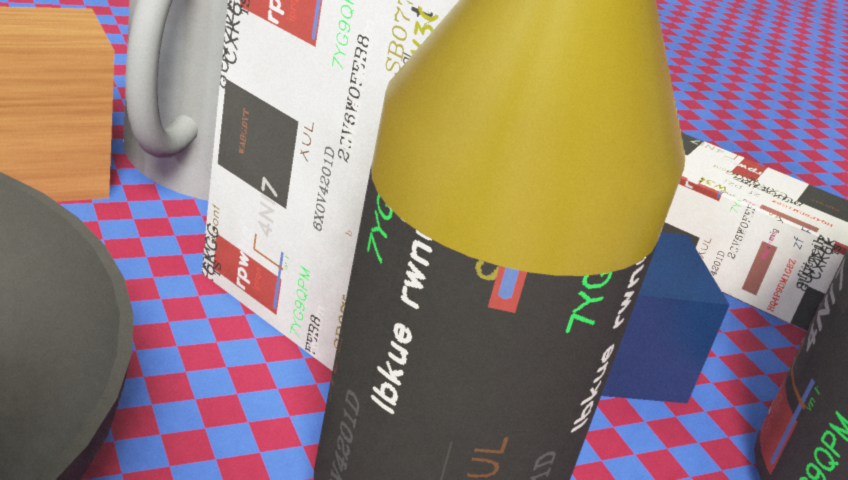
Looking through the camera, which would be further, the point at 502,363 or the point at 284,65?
the point at 284,65

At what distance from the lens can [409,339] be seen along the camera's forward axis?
0.201 m

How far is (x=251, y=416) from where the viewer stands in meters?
0.286

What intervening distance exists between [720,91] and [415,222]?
449mm

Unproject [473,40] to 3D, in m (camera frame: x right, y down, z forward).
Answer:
(0.009, -0.036, 0.182)

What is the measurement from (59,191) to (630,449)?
0.214m

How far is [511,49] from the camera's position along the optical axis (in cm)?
17.7

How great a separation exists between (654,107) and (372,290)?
0.066 metres

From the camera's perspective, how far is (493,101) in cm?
17.8

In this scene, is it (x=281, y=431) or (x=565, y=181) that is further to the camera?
(x=281, y=431)

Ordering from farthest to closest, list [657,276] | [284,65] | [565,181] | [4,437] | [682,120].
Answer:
[682,120], [657,276], [284,65], [4,437], [565,181]

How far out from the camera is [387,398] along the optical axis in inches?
8.26

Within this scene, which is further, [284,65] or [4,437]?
[284,65]

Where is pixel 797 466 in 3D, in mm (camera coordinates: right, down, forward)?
(103, 63, 280)

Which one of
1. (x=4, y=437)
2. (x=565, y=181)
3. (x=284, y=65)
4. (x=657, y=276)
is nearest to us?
(x=565, y=181)

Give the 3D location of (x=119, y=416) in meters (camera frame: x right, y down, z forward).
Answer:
(-0.083, 0.048, 0.276)

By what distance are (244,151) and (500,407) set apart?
0.452ft

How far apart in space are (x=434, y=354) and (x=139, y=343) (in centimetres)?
13.6

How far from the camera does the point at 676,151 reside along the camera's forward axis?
0.631 ft

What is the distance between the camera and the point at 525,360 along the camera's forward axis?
0.196 meters

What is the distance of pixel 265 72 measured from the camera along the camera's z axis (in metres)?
0.289

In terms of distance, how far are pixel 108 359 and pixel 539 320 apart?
10.5 cm

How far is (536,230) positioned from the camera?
7.12 inches
